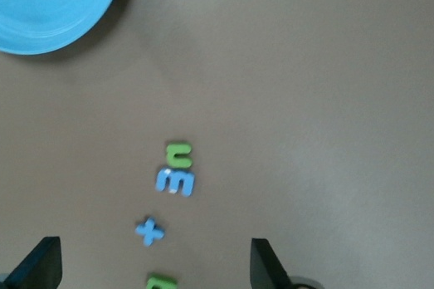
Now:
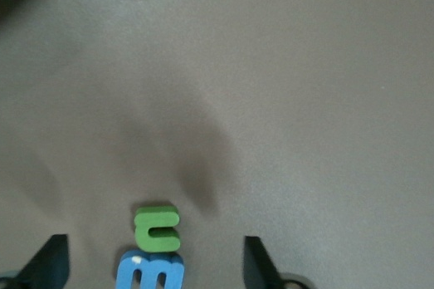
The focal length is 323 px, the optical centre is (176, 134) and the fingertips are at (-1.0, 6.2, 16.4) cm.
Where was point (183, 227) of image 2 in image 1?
[194, 154]
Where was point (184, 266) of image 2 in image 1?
[194, 175]
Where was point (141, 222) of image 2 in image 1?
[170, 150]
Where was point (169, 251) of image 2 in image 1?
[185, 167]
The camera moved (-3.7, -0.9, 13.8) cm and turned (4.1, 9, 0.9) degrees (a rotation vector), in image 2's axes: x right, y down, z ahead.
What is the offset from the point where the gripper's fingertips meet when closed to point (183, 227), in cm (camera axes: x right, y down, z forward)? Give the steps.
Same point in image 1: (194, 154)
Lens distortion: small
With the camera's turn undone = (194, 154) rotated by (-4.1, -9, -0.9) degrees = (144, 178)
Parallax in y = 178 − 227 = -49 px
Pixels from centre = 178 − 134 = 44 px
Depth = (focal length × move down − pixels from centre × move ahead) ÷ parallax = (323 × (-0.9) − 44 × 13.8) ÷ (-49) = (-290.7 − 607.2) ÷ (-49) = -897.9 ÷ (-49) = 18.3 cm
Right of the camera = (x − centre x) × depth ÷ focal length = (183 − 176) × 18.3 ÷ 323 = 0.4 cm
Down from the camera = (y − centre y) × depth ÷ focal length = (227 − 134) × 18.3 ÷ 323 = 5.3 cm
From the fingertips = (right, down, depth) − fingertips = (0.4, 5.3, 18.3) − (-1.0, 6.2, 16.4) = (1.4, -0.9, 1.9) cm
Between the fingers? no
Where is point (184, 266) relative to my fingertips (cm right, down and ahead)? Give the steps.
Same point in image 1: (194, 175)
Lens distortion: small
With the camera's turn undone = (194, 175) rotated by (-4.1, -9, -0.9) degrees = (144, 199)
Parallax in y = 199 − 266 = -67 px
Pixels from centre = 199 − 134 = 65 px
Depth = (focal length × move down − pixels from centre × move ahead) ÷ parallax = (323 × (-0.9) − 65 × 13.8) ÷ (-67) = (-290.7 − 897) ÷ (-67) = -1187.7 ÷ (-67) = 17.7 cm
Right of the camera = (x − centre x) × depth ÷ focal length = (184 − 176) × 17.7 ÷ 323 = 0.4 cm
Down from the camera = (y − centre y) × depth ÷ focal length = (266 − 134) × 17.7 ÷ 323 = 7.2 cm
From the fingertips = (right, down, depth) − fingertips = (0.4, 7.2, 17.7) − (-1.0, 6.2, 16.4) = (1.4, 1.0, 1.3) cm
Between the fingers? maybe
